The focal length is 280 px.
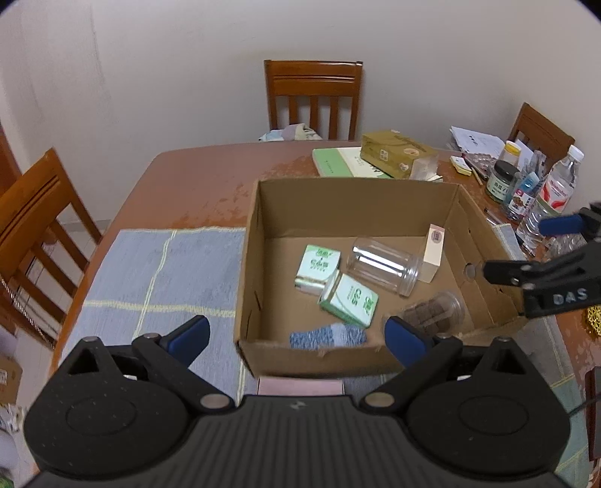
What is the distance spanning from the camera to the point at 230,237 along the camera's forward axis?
16.42 inches

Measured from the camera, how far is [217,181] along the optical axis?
0.532 m

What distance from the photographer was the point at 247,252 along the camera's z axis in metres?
0.257

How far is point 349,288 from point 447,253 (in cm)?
18.9

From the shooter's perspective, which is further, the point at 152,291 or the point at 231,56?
the point at 231,56

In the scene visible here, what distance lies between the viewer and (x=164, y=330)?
1.022 ft

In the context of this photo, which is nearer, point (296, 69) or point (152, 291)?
point (152, 291)

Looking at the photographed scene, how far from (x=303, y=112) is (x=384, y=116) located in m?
0.368

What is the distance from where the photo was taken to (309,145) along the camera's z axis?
2.079 feet

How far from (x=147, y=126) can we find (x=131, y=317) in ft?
3.715

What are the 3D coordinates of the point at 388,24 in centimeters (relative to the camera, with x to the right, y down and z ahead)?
(36.4, -91.2, 79.3)

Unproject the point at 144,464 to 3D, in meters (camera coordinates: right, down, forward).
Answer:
(-0.028, 0.039, 0.035)

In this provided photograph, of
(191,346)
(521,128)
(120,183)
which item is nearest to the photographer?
(191,346)

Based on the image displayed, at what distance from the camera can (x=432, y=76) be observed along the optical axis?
3.101ft

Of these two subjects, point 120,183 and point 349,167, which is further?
point 120,183

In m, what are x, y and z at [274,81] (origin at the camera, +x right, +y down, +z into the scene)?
(-0.090, -0.670, 0.946)

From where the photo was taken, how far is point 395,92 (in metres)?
1.023

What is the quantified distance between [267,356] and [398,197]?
271 millimetres

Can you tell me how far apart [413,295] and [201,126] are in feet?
3.789

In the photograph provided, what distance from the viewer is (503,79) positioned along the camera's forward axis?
88.0cm

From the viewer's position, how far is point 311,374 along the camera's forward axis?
24.5 cm

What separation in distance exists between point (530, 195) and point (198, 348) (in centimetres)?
59.7

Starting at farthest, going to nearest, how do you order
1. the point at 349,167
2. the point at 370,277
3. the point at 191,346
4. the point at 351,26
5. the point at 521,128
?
1. the point at 521,128
2. the point at 351,26
3. the point at 349,167
4. the point at 370,277
5. the point at 191,346
